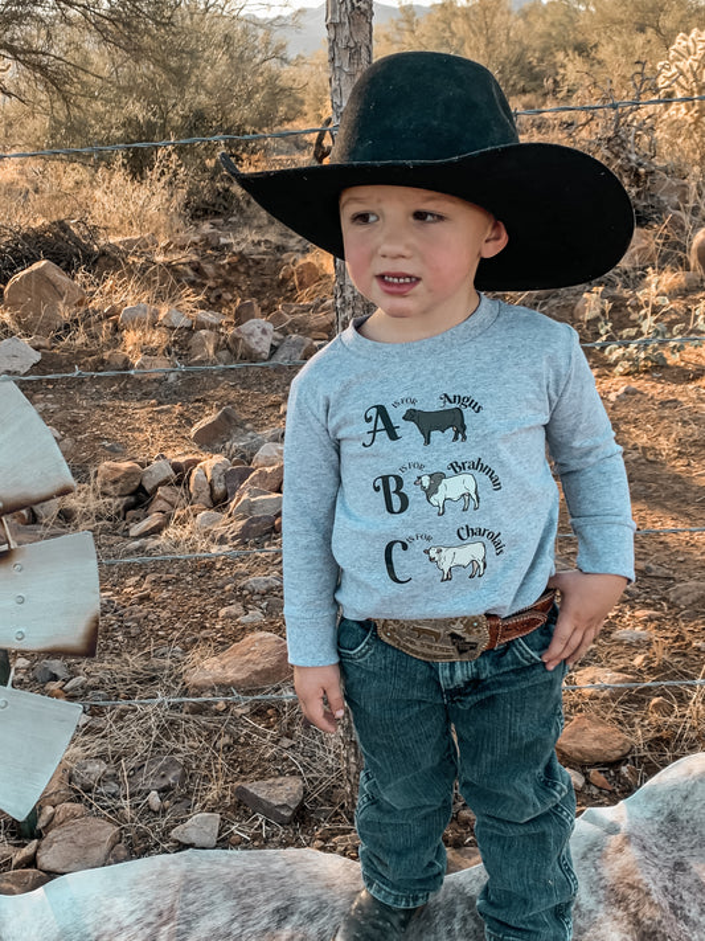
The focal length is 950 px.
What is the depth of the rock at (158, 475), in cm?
427.0
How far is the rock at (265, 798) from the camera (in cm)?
235.4
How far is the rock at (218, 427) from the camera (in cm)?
477.0
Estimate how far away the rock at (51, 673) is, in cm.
296.7
